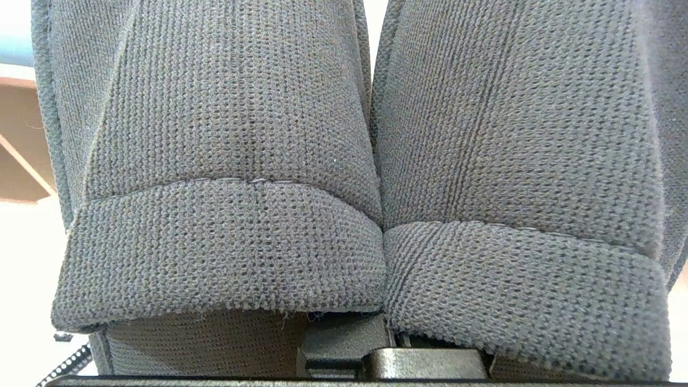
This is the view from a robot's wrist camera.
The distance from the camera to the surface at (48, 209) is 82 cm.
